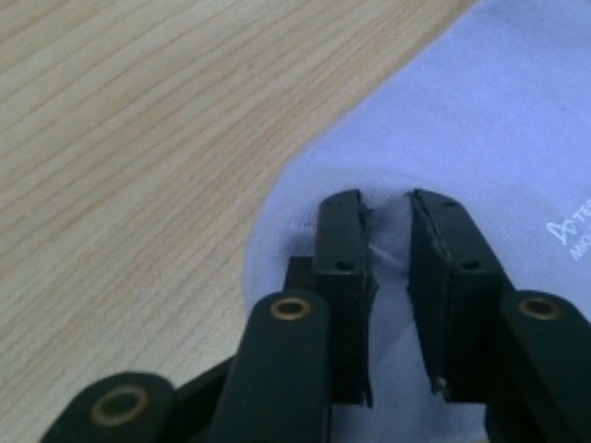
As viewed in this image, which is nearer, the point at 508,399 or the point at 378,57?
the point at 508,399

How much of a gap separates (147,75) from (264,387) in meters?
0.113

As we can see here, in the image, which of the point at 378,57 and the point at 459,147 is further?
the point at 378,57

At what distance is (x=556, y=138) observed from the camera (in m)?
0.113

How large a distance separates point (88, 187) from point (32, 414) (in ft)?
0.178

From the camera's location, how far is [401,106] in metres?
0.121

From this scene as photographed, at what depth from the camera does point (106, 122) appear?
0.138 metres

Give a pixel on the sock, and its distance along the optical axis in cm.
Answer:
(538, 124), 11.5 cm

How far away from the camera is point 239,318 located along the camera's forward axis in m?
0.116

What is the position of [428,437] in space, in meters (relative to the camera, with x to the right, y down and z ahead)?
(0.024, 0.039, 0.087)

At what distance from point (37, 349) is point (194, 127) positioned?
0.066 metres

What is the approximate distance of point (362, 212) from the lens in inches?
3.75

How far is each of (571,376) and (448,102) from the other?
82mm

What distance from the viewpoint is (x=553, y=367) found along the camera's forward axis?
2.19 inches

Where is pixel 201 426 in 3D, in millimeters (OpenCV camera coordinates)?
(-12, 27, 67)

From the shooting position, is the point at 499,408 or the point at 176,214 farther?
the point at 176,214

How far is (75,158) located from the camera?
0.135 meters

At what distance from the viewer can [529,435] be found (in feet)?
0.206
